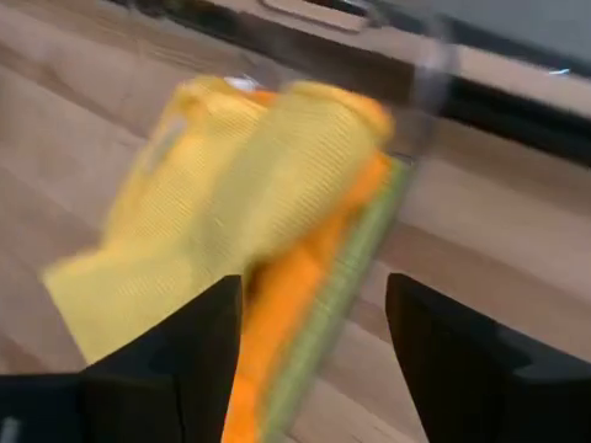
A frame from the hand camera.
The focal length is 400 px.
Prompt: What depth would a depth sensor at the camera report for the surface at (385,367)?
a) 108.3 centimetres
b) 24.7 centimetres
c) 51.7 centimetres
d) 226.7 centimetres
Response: b

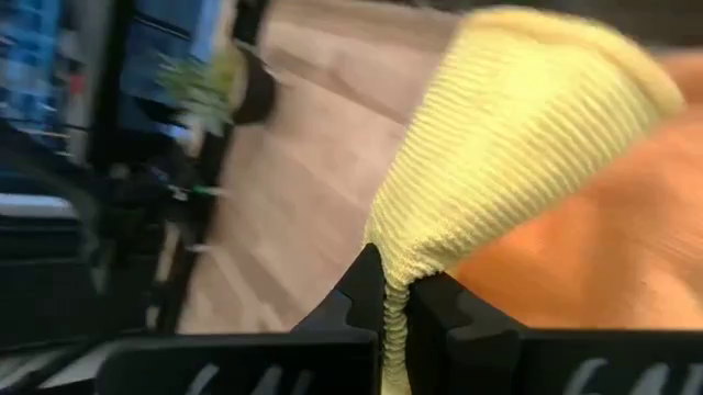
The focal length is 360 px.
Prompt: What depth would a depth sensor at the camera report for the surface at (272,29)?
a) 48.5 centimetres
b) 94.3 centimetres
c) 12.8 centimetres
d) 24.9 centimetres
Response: a

